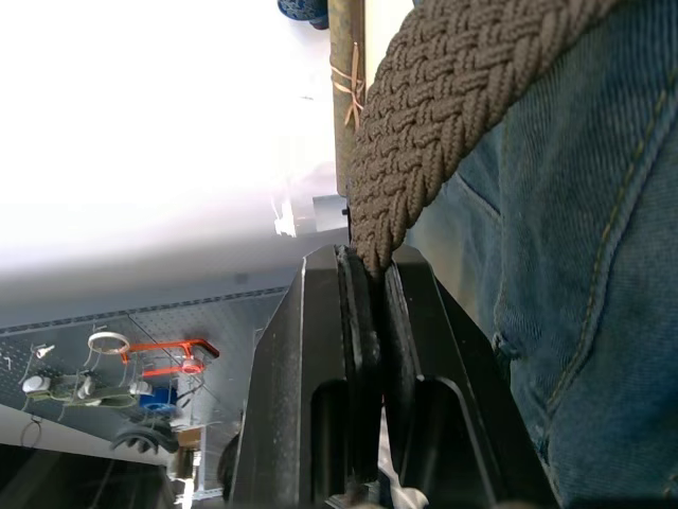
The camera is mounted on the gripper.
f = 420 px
In this image, the depth of the woven strap seen at (445, 95) is roughly 0.068 meters.
The Euclidean distance from the surface at (41, 357) to the woven strap seen at (445, 95) measures 1.303 meters.
Of the surface at (211, 196) and the surface at (449, 93), the one with the larger depth is the surface at (211, 196).
Given the surface at (270, 31) and the surface at (195, 305), the farther one from the lens is the surface at (195, 305).
Going straight from the surface at (195, 305) to the surface at (489, 257) covers 0.882 meters.
Comparing the surface at (128, 228) with the surface at (489, 257), the object at greater depth is the surface at (128, 228).
